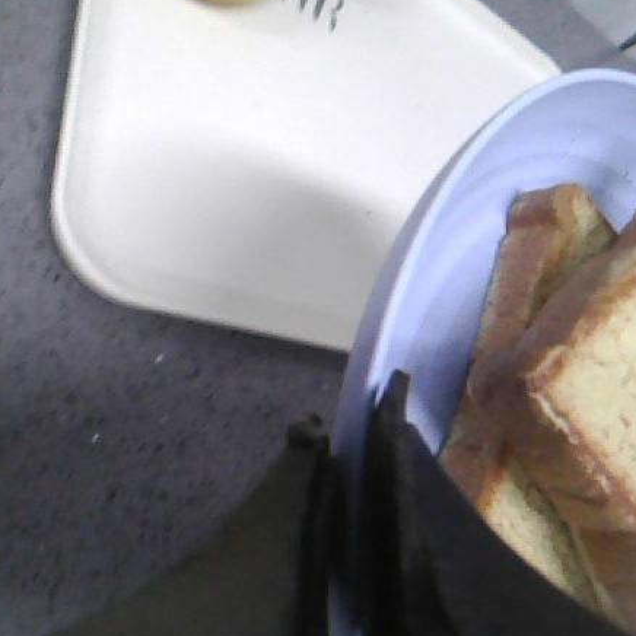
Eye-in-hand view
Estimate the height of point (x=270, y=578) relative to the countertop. ~18.3 cm.
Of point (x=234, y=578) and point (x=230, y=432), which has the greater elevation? Point (x=234, y=578).
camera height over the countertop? ~24.5 cm.
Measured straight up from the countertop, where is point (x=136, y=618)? ~18.2 cm.
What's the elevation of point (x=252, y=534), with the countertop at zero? ~17.3 cm.
